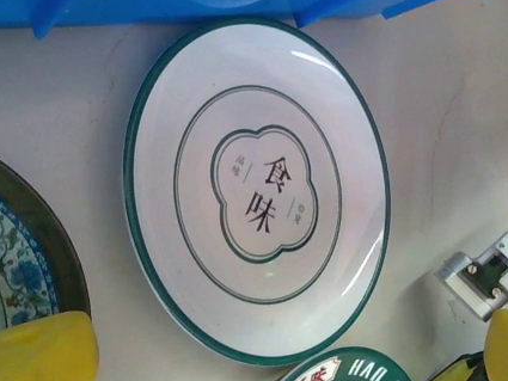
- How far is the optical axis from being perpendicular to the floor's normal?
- 51 deg.
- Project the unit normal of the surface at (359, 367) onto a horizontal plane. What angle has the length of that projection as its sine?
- 27 deg.
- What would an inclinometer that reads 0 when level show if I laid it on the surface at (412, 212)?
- 0 deg.
